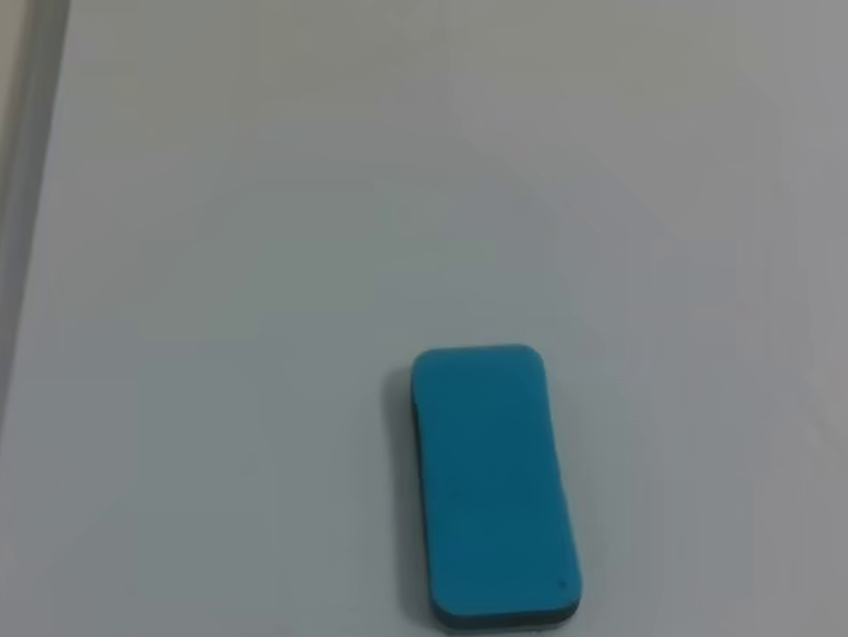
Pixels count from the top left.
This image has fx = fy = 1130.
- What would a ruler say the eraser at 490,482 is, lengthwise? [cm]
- Somewhere around 10.2 centimeters.
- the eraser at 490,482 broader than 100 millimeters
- Nope
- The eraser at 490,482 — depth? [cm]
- About 38.6 centimeters.
